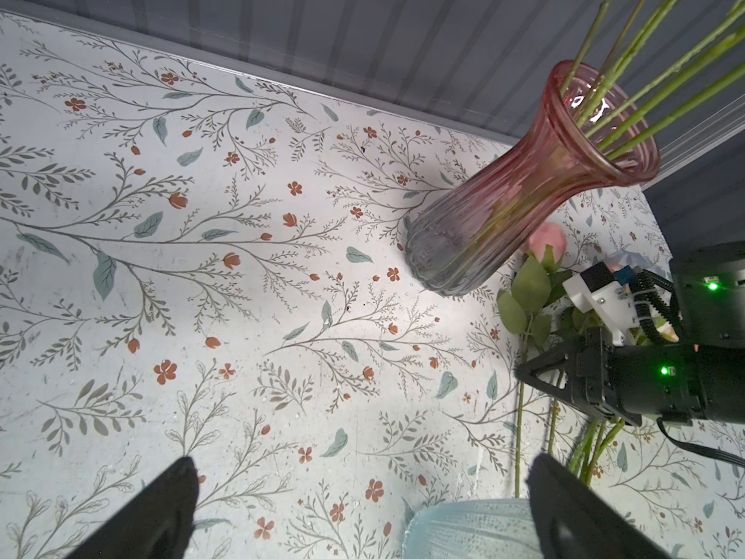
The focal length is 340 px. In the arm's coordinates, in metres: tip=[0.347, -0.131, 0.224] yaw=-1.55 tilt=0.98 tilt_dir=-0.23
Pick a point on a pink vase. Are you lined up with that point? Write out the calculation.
Pink vase: pixel (468, 234)
Spot straight below the gripper: (267, 469)
Gap right in the picture ≈ 0.152 m
Gap up in the picture ≈ 0.183 m
Picture right, in the arm's axes = (cos(yaw), sin(yaw)) = (cos(-1.55), sin(-1.55)) = (0.021, -1.000)
Picture up, in the arm's axes = (-sin(yaw), cos(yaw)) = (1.000, 0.021)
Move = gap right × picture right + gap up × picture up = 0.152 × (0.021, -1.000) + 0.183 × (1.000, 0.021) = (0.186, -0.148) m
New position = tip + move = (0.347, -0.131) + (0.186, -0.148) = (0.533, -0.279) m
Distance to move = √(0.186² + (-0.148)²) = 0.238 m
Lined up (within 0.02 m)? 0.238 ≥ 0.02, so no
